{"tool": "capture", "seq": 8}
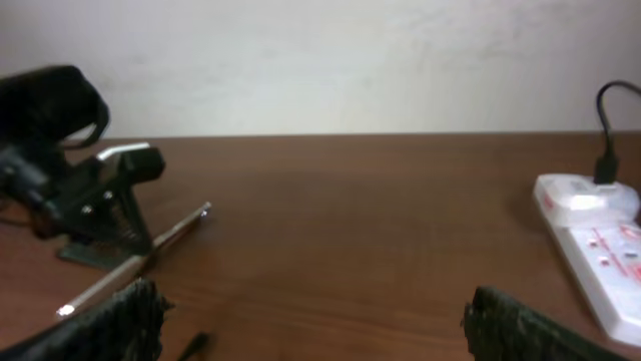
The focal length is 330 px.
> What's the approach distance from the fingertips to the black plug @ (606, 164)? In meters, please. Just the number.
0.209
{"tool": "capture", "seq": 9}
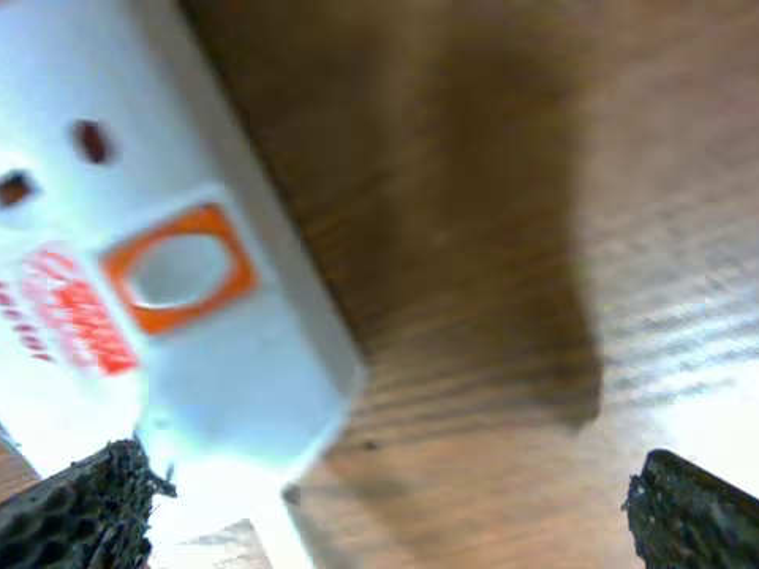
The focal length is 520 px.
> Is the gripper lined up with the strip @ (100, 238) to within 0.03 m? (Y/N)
N
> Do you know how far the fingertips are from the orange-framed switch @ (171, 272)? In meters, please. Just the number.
0.053
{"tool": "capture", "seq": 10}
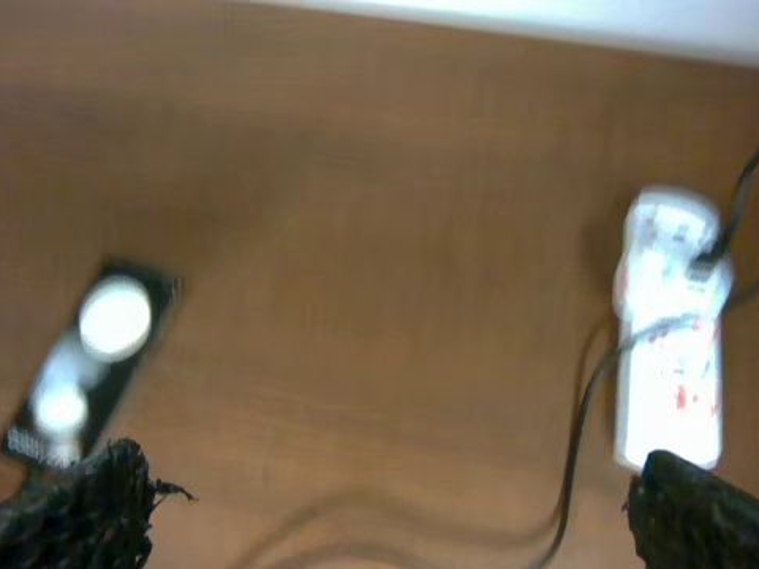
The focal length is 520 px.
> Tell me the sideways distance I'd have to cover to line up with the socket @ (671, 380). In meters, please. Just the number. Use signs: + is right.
0.191
